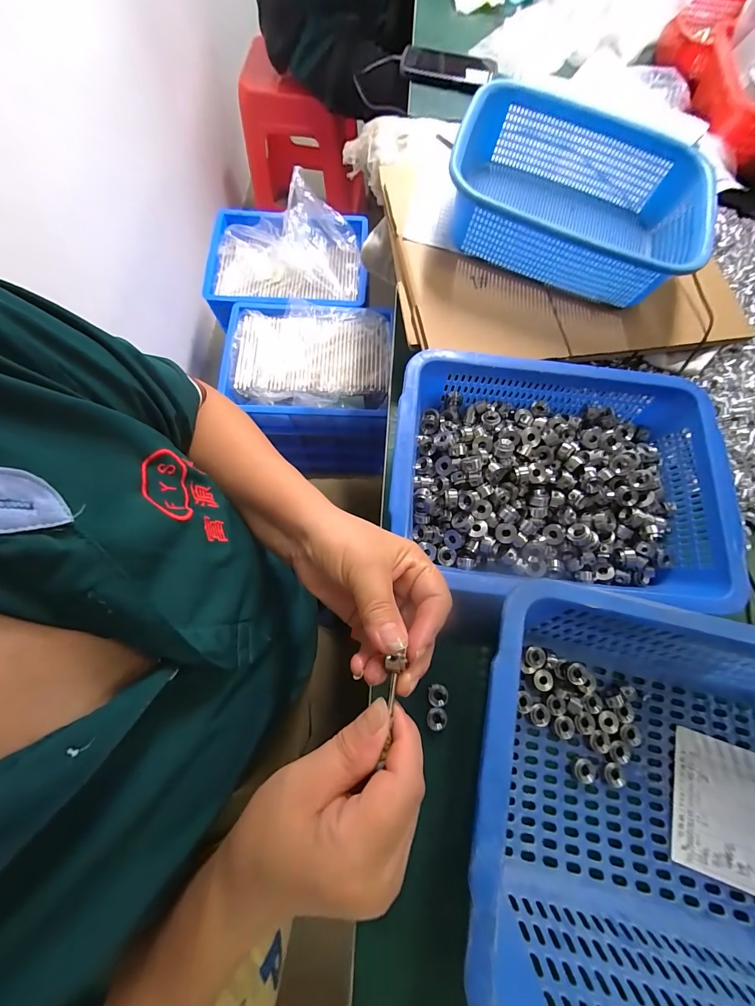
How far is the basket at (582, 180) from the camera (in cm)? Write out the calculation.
Opposite edges: (451, 152), (712, 248)
Actual size ≈ 32.5 cm
Size in the image = √((712 - 451)² + (248 - 152)²) = 278 px
Focal length ≈ 350 px
Depth = focal length × actual size / size in the image = 350 × 32.5 / 278 = 40.9 cm
